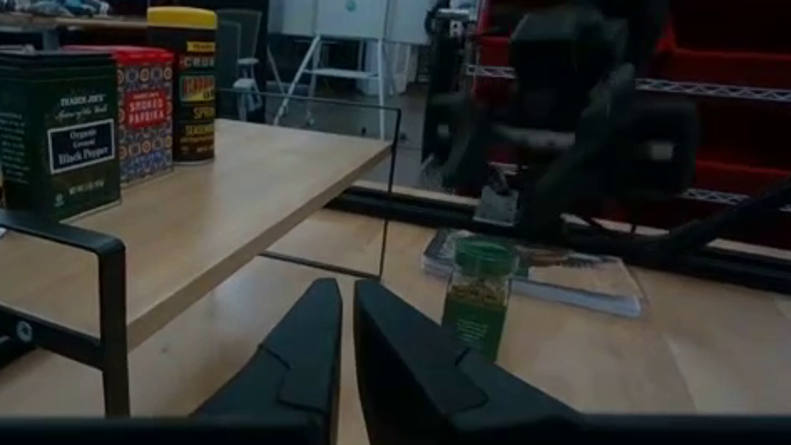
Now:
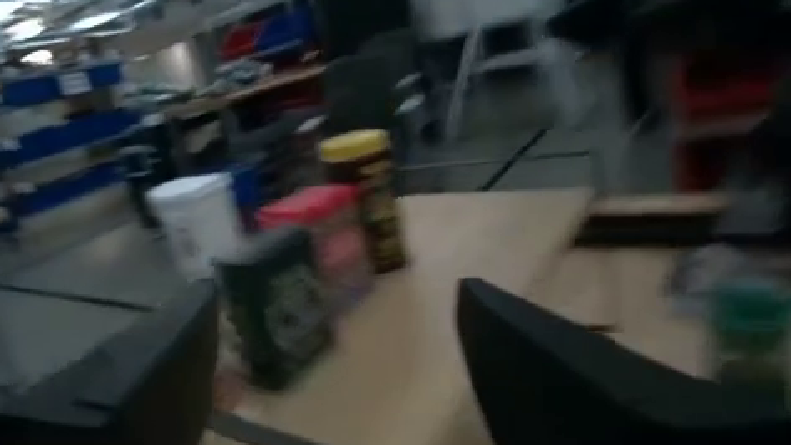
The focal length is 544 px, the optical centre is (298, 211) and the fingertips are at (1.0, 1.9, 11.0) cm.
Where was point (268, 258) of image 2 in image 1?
[64, 67]
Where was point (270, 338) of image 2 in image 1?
[39, 157]
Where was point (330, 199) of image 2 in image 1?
[146, 53]
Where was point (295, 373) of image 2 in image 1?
[57, 208]
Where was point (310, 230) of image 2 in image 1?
[119, 70]
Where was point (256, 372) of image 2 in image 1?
[11, 189]
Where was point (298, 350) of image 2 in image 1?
[69, 182]
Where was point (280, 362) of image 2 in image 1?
[43, 187]
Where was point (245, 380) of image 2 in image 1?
out of view
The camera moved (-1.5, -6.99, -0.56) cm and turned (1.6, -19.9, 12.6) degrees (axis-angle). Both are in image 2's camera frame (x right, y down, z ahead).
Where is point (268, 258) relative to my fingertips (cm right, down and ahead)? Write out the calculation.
Same point in image 1: (64, 67)
Lens distortion: small
Corrected for the turn = (64, 67) rotated by (-1.6, 19.9, -12.6) degrees = (244, 125)
Disparity in y = 125 - 258 = -133 px
Pixels from centre = 125 - 211 = -86 px
Depth = (focal length * move down - pixels from centre * move ahead) / disparity = (544 * (-6.99) - (-86) * (-0.56)) / (-133) = (-3802.56 - 48.16) / (-133) = -3850.72 / (-133) = 29.0 cm
Right of the camera = (x - centre x) * depth / focal length = (268 - 298) * 29.0 / 544 = -1.6 cm
Down from the camera = (y - centre y) * depth / focal length = (258 - 211) * 29.0 / 544 = 2.5 cm
From the fingertips = (right, down, depth) - fingertips = (-1.6, 2.5, 29.0) - (1.0, 1.9, 11.0) = (-2.6, 0.6, 18.0) cm
Between the fingers? no
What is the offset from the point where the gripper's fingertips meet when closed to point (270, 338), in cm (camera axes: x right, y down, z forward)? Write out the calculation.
Same point in image 1: (39, 157)
Lens distortion: small
Corrected for the turn = (39, 157) rotated by (-1.6, 19.9, -12.6) degrees = (241, 209)
Disparity in y = 209 - 338 = -129 px
Pixels from centre = 209 - 211 = -2 px
Depth = (focal length * move down - pixels from centre * move ahead) / disparity = (544 * (-6.99) - (-2) * (-0.56)) / (-129) = (-3802.56 - 1.12) / (-129) = -3803.68 / (-129) = 29.5 cm
Right of the camera = (x - centre x) * depth / focal length = (270 - 298) * 29.5 / 544 = -1.5 cm
Down from the camera = (y - centre y) * depth / focal length = (338 - 211) * 29.5 / 544 = 6.9 cm
From the fingertips = (right, down, depth) - fingertips = (-1.5, 6.9, 29.5) - (1.0, 1.9, 11.0) = (-2.5, 5.0, 18.5) cm
Between the fingers? no
